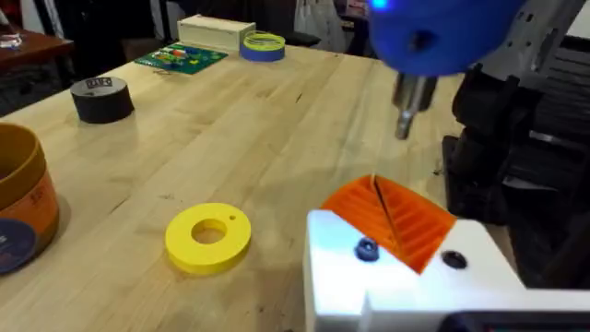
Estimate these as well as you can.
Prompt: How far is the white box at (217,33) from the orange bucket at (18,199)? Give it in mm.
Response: 726

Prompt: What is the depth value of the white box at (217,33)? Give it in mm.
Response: 903

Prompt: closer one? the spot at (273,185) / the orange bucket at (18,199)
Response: orange bucket at (18,199)

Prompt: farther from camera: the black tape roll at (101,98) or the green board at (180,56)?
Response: green board

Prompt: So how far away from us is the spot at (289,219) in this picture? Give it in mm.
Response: 402

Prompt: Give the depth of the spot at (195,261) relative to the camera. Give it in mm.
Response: 325

